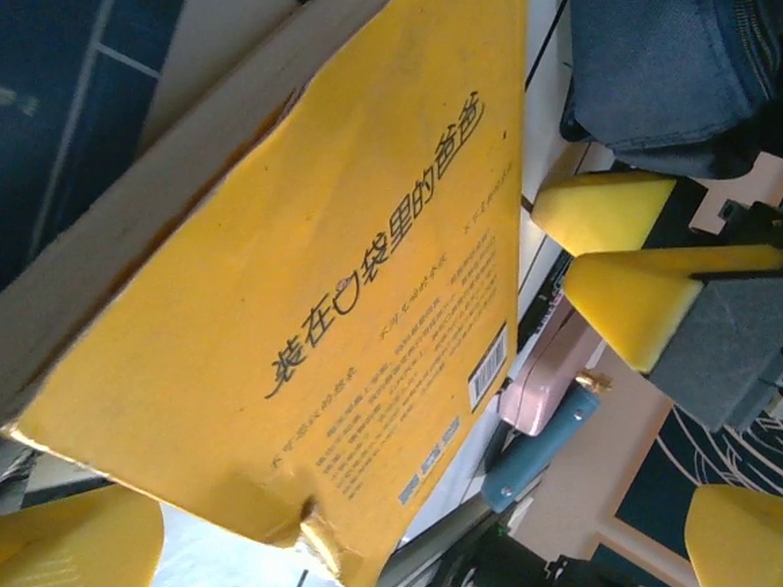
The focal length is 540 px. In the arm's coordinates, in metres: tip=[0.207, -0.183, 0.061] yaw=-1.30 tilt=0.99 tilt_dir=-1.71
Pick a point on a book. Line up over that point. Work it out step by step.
Book: pixel (334, 311)
Going straight down, the gripper lands at: (266, 401)
Error right in the picture ≈ 0.023 m
Error up in the picture ≈ 0.007 m
Picture right, in the arm's axes = (cos(yaw), sin(yaw)) = (cos(-1.30), sin(-1.30)) = (0.267, -0.964)
Picture up, in the arm's axes = (-sin(yaw), cos(yaw)) = (0.964, 0.267)
Move = error right · picture right + error up · picture up = 0.023 · (0.267, -0.964) + 0.007 · (0.964, 0.267) = (0.013, -0.020) m
New position = tip + move = (0.207, -0.183) + (0.013, -0.020) = (0.220, -0.203) m
Length of the move = √(0.013² + (-0.020)²) = 0.024 m
Lined up before moving (within 0.02 m)? 0.024 ≥ 0.02, so no
